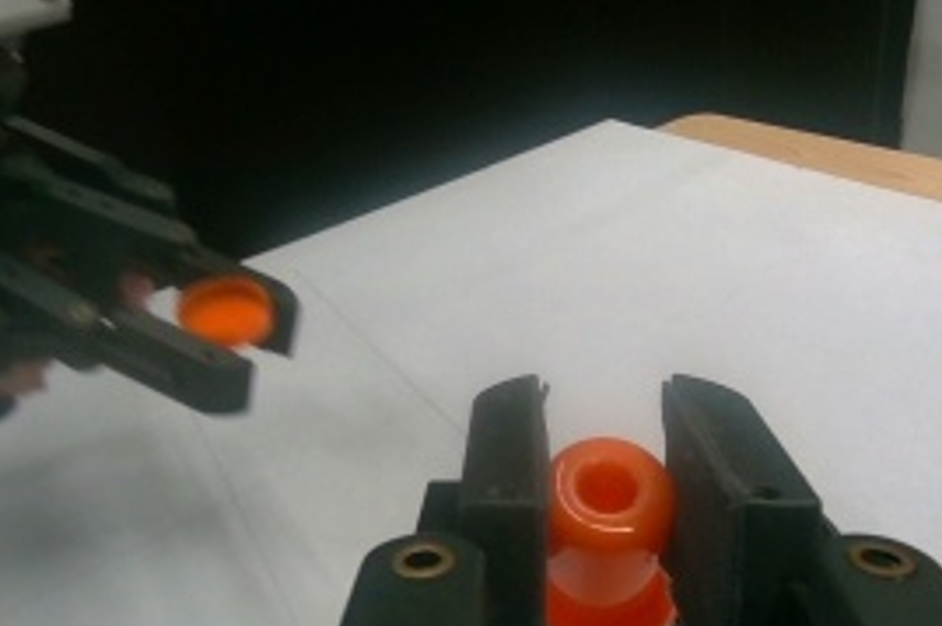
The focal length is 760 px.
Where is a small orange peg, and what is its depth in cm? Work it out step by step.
Pixel: (225, 313)
Endpoints: (180, 311), (271, 311)
Size in the image = 271 - 180 = 91 px
True size ≈ 2.5 cm
Depth = focal length * true size / size in the image = 760 * 2.5 / 91 = 20.9 cm
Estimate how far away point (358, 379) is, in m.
0.369
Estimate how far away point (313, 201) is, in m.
0.739
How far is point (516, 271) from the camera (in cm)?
43.4
